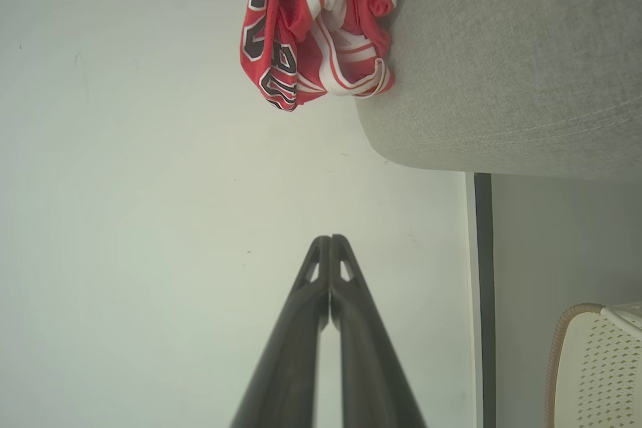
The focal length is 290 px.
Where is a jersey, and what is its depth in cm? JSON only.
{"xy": [315, 42], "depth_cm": 25.9}
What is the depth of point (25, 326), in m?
0.629
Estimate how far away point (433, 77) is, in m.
0.238
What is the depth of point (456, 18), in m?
0.191
